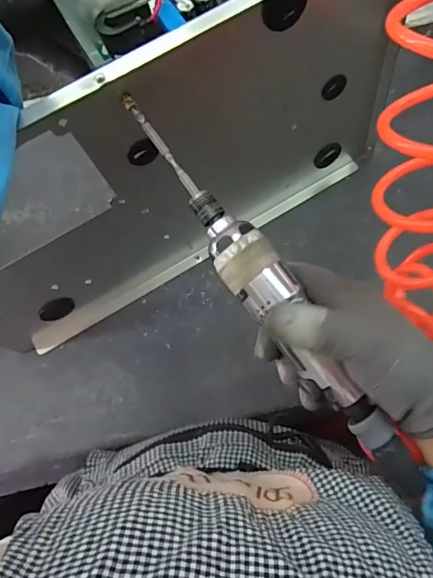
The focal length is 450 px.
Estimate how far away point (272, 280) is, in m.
0.288
